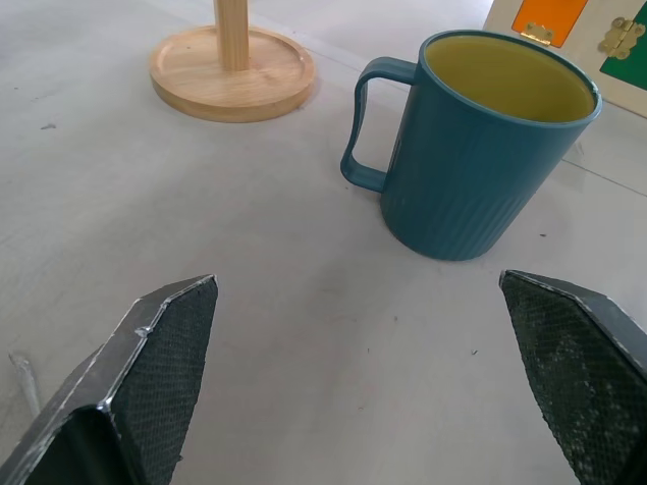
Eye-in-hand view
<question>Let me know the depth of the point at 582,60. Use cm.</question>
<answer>It's 34.1cm away.</answer>
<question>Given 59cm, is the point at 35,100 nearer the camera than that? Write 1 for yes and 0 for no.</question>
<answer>1</answer>
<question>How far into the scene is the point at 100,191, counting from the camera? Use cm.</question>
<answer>The camera is 21.9cm from the point at 100,191.</answer>
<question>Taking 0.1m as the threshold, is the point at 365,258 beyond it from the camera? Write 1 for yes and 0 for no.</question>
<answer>1</answer>
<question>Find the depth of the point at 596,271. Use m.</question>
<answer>Somewhere near 0.217m.</answer>
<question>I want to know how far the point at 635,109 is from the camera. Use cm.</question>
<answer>The camera is 32.8cm from the point at 635,109.</answer>
